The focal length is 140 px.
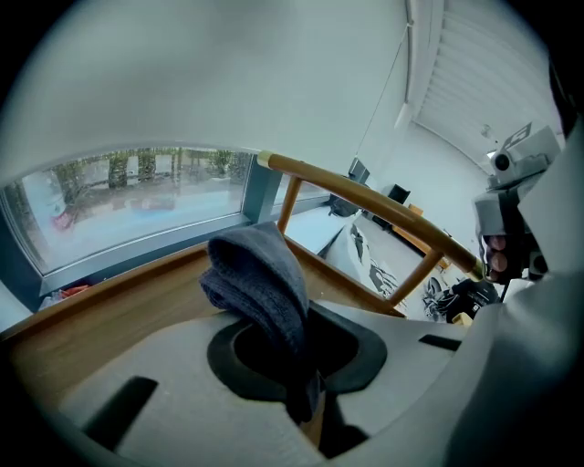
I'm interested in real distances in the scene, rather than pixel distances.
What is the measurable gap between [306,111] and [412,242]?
3.45m

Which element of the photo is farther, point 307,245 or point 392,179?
point 392,179

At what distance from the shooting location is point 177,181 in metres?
0.40

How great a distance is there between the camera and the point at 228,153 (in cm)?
47.7

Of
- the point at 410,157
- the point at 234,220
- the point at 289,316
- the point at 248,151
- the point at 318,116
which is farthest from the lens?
the point at 410,157

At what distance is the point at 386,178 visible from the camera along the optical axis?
9.105 feet

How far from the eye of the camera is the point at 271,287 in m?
0.08

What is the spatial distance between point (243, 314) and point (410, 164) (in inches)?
154.40

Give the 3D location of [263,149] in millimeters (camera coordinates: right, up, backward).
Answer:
(-80, 231, -353)

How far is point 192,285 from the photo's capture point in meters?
0.13

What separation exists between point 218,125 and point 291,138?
9.92 inches

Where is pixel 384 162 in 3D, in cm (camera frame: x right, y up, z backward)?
(191.2, 139.6, -234.9)

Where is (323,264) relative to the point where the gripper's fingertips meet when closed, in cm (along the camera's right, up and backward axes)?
(4.2, -0.1, -10.0)

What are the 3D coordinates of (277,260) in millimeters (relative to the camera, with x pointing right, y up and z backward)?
(-9, -19, -86)

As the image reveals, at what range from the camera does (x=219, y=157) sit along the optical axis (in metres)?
0.46

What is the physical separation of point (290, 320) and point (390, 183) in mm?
3755

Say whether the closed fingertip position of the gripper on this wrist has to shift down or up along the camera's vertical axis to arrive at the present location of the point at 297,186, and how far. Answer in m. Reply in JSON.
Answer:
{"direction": "up", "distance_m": 0.125}

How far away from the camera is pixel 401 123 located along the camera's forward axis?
5.863ft

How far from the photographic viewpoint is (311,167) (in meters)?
0.19

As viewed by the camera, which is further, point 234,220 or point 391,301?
point 234,220

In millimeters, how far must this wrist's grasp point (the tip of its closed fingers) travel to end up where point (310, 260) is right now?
111

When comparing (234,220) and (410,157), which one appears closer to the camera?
(234,220)

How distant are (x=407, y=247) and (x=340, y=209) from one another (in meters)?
2.62

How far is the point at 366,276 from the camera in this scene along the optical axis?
700 millimetres

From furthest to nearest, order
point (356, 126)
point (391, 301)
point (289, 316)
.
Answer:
point (356, 126)
point (391, 301)
point (289, 316)

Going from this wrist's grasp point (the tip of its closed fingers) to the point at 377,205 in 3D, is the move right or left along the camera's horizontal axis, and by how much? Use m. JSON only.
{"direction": "right", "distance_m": 0.100}

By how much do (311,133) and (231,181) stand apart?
1.279 feet
